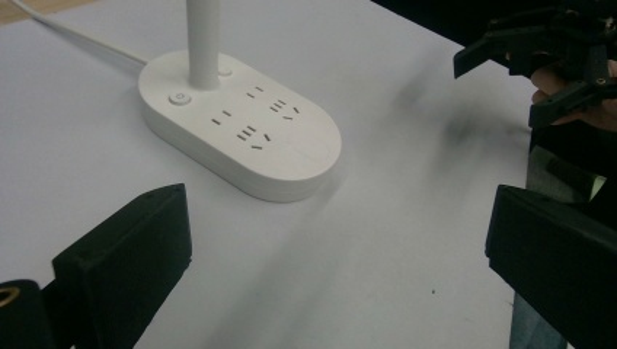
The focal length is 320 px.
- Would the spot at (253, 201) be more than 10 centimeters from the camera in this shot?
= Yes.
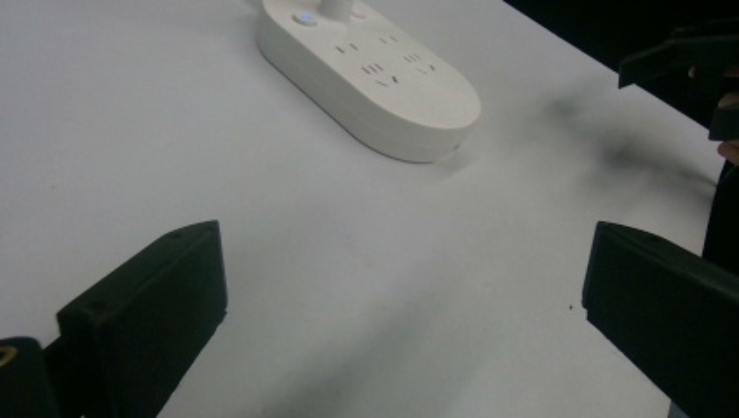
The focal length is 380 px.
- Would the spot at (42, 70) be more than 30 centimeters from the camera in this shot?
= No.
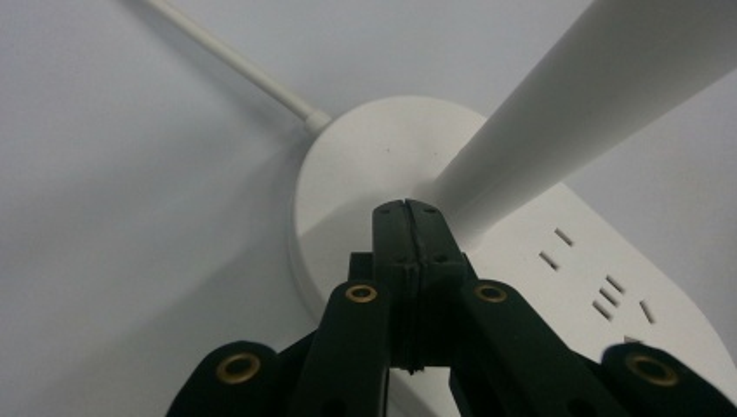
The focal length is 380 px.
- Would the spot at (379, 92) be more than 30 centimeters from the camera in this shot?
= No.
